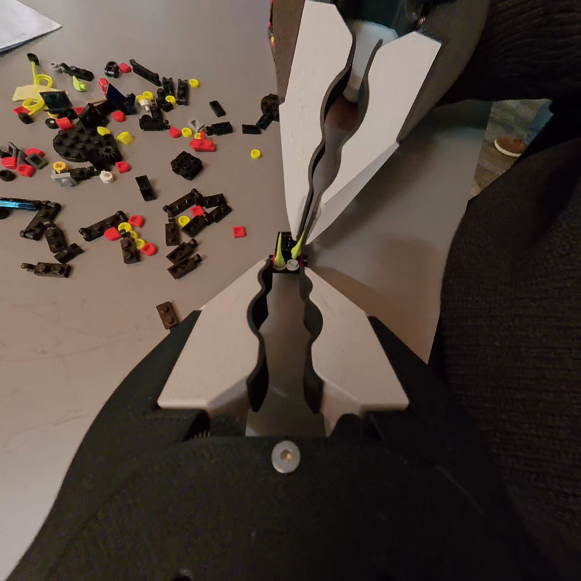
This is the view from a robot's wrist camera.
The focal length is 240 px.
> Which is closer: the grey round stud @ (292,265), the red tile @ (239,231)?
grey round stud
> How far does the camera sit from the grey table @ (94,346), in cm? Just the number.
14.0
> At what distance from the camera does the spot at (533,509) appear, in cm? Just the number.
12.4
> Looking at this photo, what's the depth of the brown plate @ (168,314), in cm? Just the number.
15.0
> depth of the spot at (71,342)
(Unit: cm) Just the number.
13.9
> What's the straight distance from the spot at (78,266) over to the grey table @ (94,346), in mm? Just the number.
53
